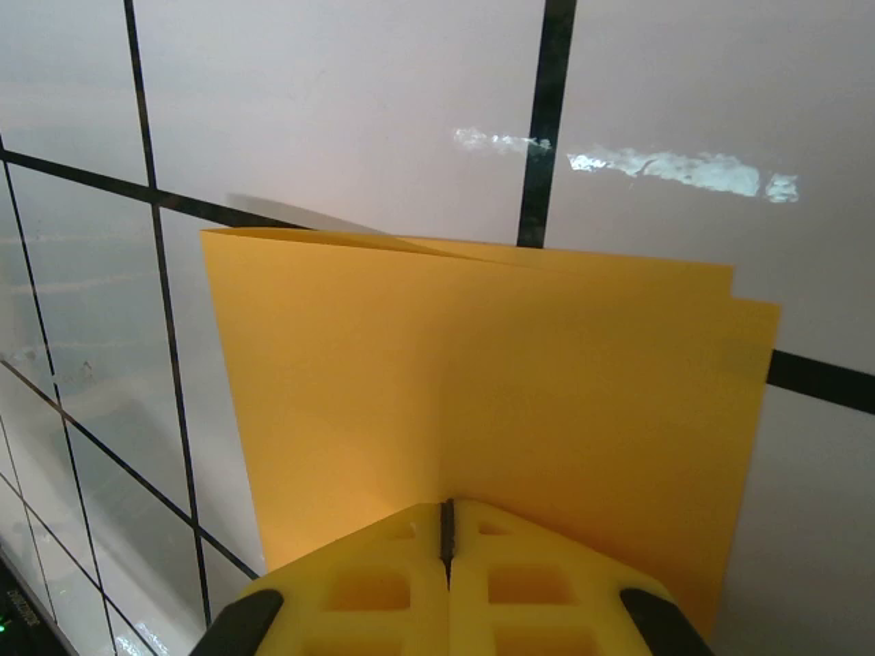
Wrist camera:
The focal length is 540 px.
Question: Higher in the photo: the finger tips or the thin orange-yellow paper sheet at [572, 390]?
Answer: the thin orange-yellow paper sheet at [572, 390]

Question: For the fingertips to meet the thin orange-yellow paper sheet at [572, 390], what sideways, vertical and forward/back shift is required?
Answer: 1.6 cm right, then 3.3 cm up, then 0.6 cm back

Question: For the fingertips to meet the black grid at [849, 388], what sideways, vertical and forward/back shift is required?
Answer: 4.0 cm right, then 4.3 cm up, then 2.2 cm back

